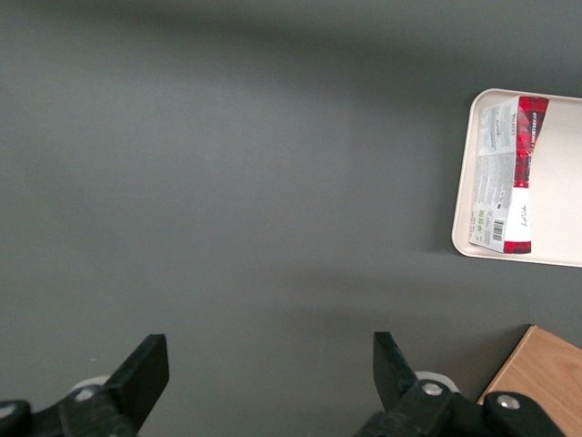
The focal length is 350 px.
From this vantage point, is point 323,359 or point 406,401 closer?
point 406,401

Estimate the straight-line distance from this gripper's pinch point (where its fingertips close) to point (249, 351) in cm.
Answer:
46.1

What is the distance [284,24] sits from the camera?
53.5 centimetres

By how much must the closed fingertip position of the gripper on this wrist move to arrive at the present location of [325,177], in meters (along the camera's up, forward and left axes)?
(0.124, 0.397, -0.062)

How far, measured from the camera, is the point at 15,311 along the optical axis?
1.893 ft

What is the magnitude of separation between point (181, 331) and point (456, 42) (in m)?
0.638

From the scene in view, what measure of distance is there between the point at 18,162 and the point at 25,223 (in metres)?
0.096

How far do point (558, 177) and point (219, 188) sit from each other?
54.7cm

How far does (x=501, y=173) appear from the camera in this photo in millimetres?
498

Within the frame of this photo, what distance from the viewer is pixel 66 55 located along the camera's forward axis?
53.5cm

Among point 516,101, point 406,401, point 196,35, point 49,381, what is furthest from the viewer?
point 49,381

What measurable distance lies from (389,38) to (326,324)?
46.4cm

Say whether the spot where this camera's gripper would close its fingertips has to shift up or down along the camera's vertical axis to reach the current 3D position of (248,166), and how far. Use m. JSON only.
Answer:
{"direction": "up", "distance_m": 0.142}

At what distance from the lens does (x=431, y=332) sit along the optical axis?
1.942ft

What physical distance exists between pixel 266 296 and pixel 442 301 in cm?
29.2

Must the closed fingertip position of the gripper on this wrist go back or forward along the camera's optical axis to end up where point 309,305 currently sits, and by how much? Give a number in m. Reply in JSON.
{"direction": "forward", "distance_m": 0.419}

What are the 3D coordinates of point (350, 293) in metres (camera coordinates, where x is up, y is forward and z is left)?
(-0.116, 0.582, -0.094)

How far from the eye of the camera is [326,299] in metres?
0.582

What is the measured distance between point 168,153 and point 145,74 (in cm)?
12.4

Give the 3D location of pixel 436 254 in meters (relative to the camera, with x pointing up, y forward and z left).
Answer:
(-0.051, 0.577, -0.234)

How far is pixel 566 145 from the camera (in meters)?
0.562

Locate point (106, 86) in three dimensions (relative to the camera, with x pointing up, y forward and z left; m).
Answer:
(0.210, 0.541, 0.288)

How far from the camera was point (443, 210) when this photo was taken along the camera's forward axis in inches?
22.45

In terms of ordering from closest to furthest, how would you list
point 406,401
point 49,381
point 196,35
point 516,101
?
point 406,401 < point 516,101 < point 196,35 < point 49,381

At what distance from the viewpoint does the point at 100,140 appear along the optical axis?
54.9 cm

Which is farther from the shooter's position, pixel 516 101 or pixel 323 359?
pixel 323 359

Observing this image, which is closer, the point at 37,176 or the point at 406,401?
the point at 406,401
